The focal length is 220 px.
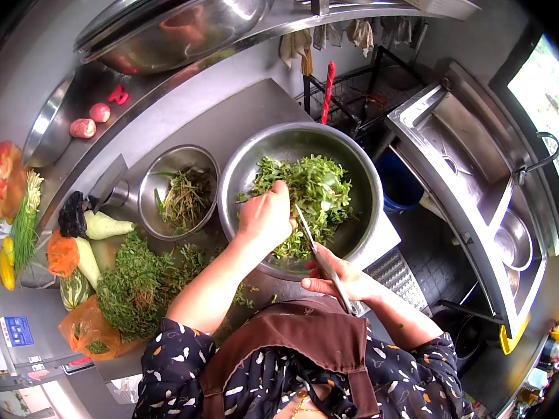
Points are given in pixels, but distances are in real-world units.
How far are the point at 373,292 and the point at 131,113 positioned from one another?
49.2cm

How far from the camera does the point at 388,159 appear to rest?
95.5 centimetres

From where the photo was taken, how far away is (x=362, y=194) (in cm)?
53.2

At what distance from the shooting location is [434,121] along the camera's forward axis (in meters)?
0.833

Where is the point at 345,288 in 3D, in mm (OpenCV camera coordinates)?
(100, 116, 295)

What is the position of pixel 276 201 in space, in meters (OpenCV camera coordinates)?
(-0.004, -0.011, 0.323)

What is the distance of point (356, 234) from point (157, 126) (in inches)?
28.76

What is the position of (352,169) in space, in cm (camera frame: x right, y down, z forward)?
(20.0, -11.1, 56.3)

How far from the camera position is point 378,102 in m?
0.912

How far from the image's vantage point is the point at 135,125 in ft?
1.828

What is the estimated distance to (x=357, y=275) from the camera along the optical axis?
1.017ft

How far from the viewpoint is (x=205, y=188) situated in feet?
2.049

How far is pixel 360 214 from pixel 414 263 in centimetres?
111.3

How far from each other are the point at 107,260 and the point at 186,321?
0.725 meters

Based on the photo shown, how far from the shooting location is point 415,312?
287 mm

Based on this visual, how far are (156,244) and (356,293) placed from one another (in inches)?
25.81

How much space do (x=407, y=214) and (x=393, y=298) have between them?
1.086m

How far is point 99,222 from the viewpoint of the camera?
58.3cm
